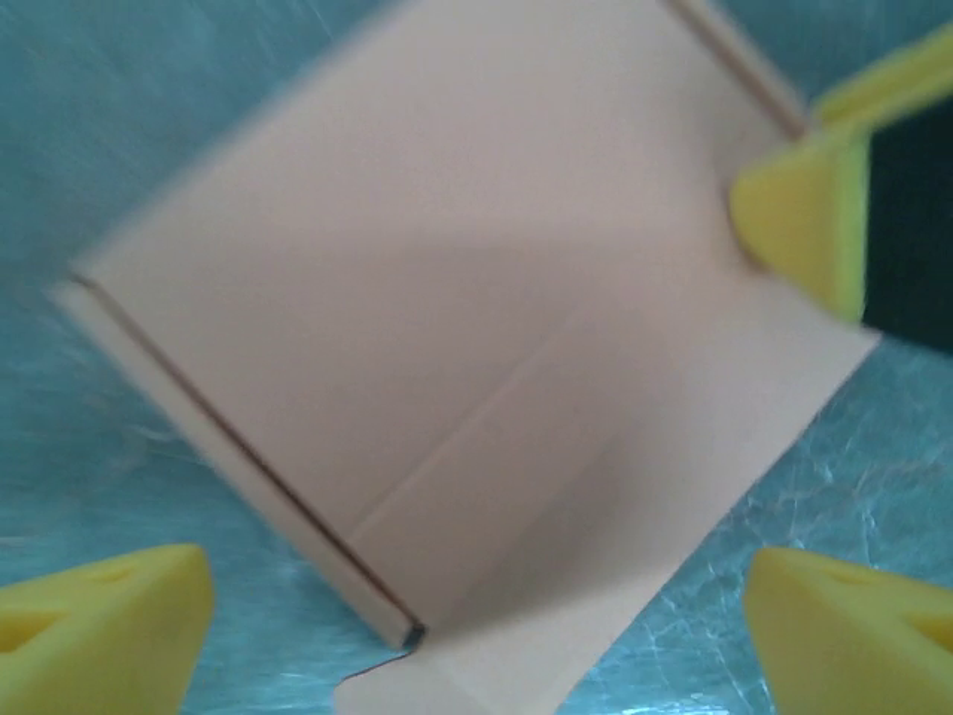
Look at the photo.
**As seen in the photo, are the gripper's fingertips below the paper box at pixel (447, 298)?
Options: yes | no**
yes

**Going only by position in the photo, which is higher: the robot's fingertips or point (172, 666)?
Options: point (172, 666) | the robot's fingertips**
the robot's fingertips

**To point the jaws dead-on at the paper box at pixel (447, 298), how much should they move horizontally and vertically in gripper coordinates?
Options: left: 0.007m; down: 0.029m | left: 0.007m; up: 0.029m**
left: 0.007m; up: 0.029m

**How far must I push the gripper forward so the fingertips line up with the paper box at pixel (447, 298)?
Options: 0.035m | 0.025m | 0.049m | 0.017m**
0.049m

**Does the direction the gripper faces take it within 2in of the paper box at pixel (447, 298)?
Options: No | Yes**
Yes

